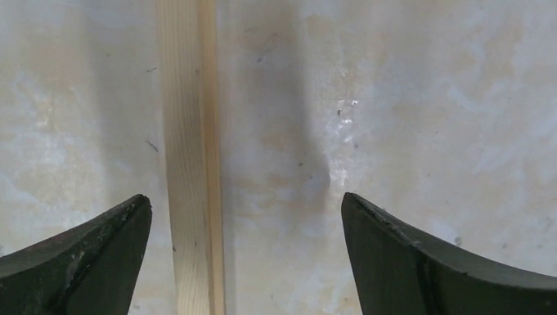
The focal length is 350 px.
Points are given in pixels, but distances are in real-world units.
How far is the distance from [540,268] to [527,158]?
0.212ft

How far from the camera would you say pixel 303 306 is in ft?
0.607

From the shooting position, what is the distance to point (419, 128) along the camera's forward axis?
165mm

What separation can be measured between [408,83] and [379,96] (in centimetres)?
1.4

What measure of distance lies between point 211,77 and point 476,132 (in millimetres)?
124

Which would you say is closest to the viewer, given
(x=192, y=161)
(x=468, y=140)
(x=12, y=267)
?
(x=12, y=267)

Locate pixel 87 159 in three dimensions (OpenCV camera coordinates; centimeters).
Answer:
(-8.4, 0.1, 15.1)

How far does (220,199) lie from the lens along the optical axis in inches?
6.41

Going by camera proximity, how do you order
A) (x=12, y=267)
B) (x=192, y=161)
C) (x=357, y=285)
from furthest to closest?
(x=192, y=161) → (x=357, y=285) → (x=12, y=267)

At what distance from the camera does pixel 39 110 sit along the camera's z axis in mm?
142

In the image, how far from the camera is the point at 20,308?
6.1 centimetres

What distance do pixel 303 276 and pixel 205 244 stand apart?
0.054 meters

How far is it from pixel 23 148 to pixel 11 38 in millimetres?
46

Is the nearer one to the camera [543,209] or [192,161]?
[192,161]

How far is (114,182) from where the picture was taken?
0.155 meters

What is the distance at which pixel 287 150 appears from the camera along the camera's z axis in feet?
0.527

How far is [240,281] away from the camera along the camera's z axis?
0.177 meters

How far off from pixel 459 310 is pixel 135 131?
132 mm

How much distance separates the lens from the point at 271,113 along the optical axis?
155mm

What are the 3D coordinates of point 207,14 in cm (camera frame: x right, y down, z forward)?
(-2.9, -5.7, 13.9)

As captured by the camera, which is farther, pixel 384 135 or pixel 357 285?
pixel 384 135

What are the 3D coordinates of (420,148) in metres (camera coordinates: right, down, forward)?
(0.066, -0.004, 0.168)

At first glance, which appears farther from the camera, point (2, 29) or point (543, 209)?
point (543, 209)
